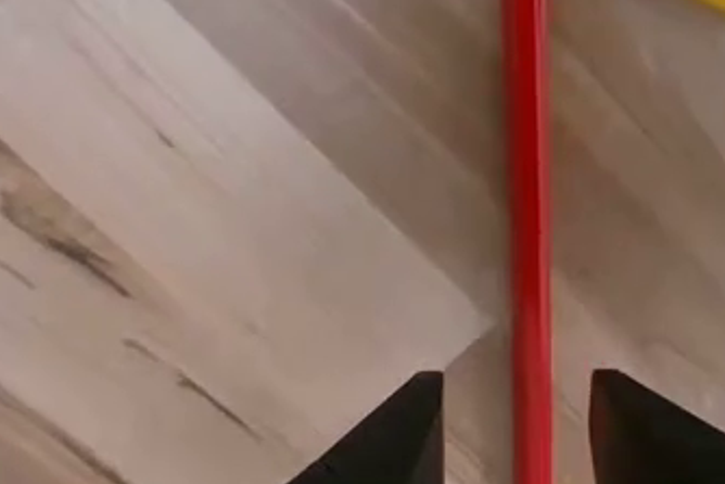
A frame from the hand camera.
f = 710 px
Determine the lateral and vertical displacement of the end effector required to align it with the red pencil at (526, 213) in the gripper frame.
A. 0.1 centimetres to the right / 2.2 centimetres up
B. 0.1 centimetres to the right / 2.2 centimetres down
A
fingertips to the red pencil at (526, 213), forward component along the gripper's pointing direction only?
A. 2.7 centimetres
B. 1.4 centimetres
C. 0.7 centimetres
A
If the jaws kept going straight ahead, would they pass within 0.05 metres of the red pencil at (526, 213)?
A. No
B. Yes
B
